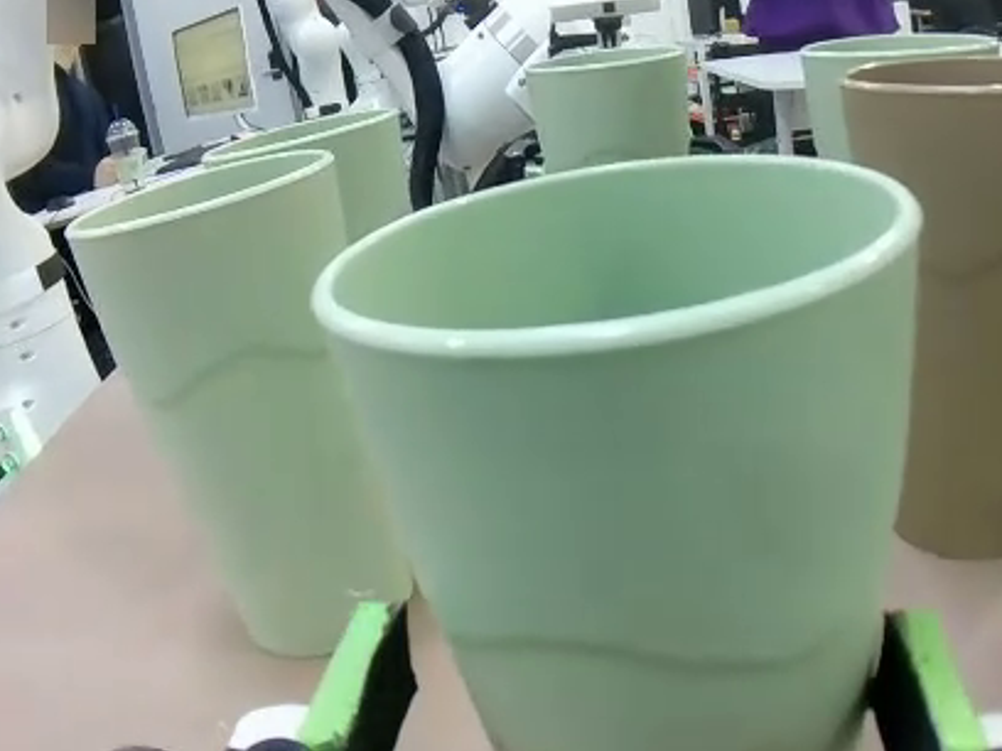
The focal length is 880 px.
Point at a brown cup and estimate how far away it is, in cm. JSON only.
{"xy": [995, 141], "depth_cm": 21.3}
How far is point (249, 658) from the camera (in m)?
0.291
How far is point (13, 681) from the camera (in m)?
0.285
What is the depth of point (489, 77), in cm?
66.7
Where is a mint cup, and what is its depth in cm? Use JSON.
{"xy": [652, 595], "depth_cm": 9.7}
